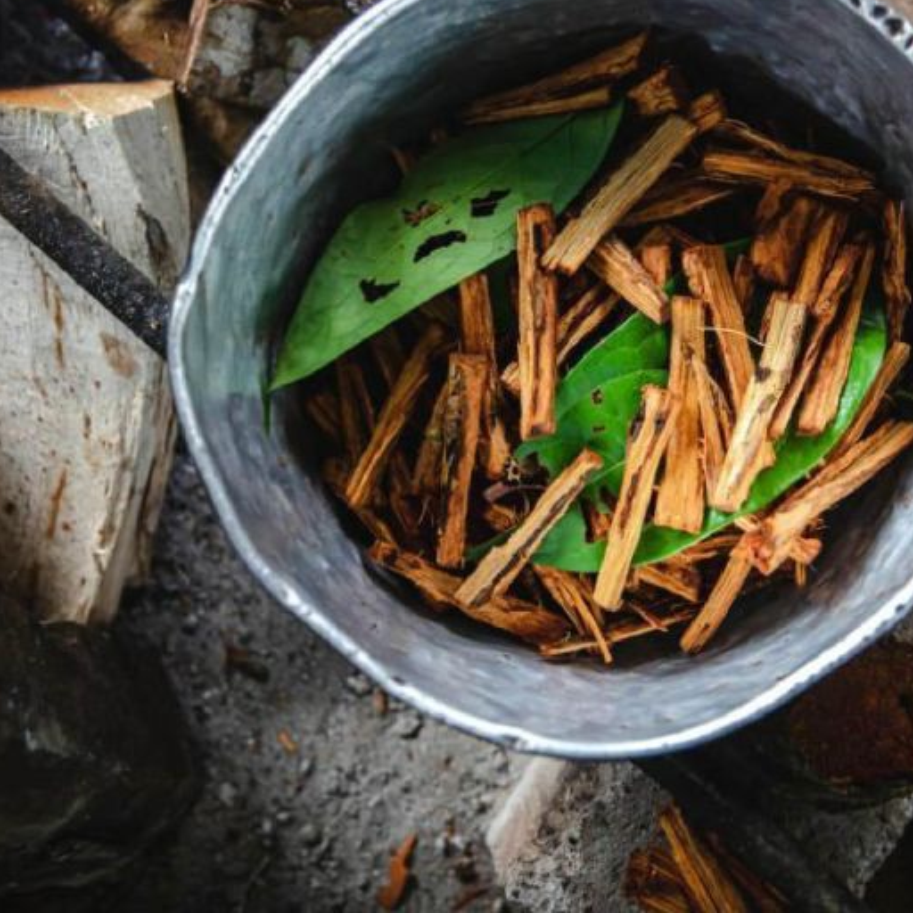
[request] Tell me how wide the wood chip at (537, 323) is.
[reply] Somewhere near 1.6 cm.
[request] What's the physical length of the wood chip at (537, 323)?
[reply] Best guess, 9.3 cm.
